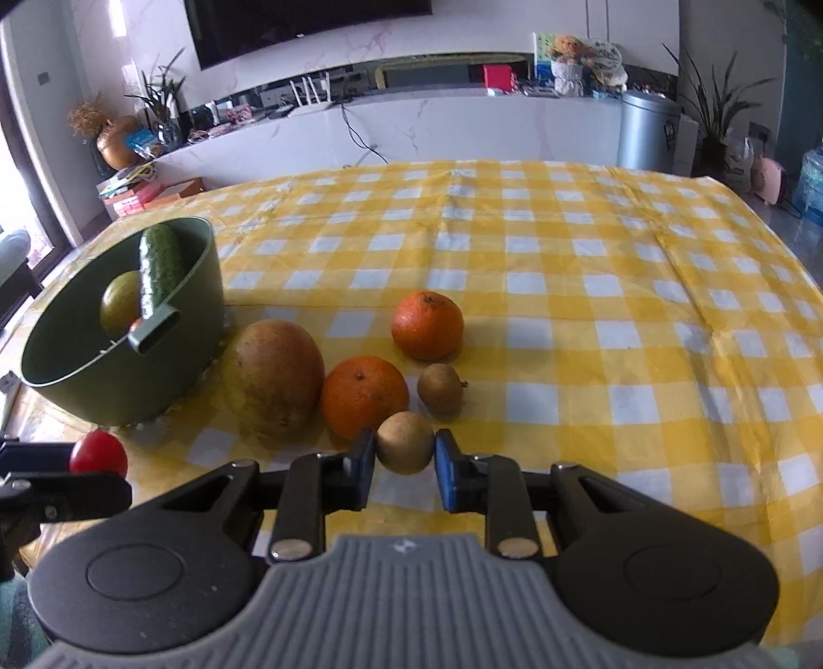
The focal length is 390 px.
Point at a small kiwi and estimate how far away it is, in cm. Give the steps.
Pixel: (441, 386)
Opposite edges: (423, 370), (459, 408)
Size in the image = √((459 - 423)² + (408 - 370)²) = 52 px
Physical size ≈ 2.8 cm
Depth = focal length · physical size / size in the image = 390 · 2.8 / 52 = 21.0 cm
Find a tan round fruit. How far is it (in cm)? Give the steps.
Pixel: (407, 435)
Opposite edges: (404, 474), (406, 411)
Size in the image = √((406 - 404)² + (474 - 411)²) = 63 px
Physical size ≈ 2.3 cm
Depth = focal length · physical size / size in the image = 390 · 2.3 / 63 = 14.2 cm
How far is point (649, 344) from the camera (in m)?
0.223
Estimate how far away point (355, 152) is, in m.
1.577
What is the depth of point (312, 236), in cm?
38.1
